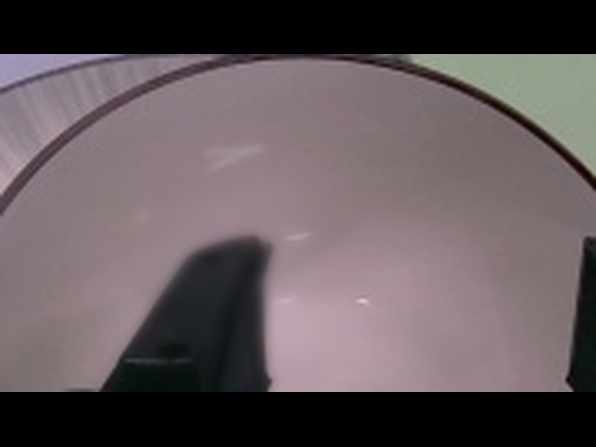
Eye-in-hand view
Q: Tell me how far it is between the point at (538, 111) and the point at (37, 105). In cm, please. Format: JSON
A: {"result_cm": 13.7}
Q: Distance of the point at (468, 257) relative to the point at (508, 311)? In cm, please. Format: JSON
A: {"result_cm": 1.6}
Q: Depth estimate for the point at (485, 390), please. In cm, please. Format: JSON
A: {"result_cm": 16.8}
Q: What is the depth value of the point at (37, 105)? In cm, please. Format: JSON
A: {"result_cm": 18.2}
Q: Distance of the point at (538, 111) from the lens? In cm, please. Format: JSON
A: {"result_cm": 21.0}
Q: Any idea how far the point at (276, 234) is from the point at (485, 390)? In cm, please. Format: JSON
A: {"result_cm": 6.3}
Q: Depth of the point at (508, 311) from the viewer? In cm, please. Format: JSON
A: {"result_cm": 16.8}
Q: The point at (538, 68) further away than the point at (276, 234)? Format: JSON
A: {"result": true}
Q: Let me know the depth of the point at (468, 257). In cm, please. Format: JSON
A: {"result_cm": 17.1}
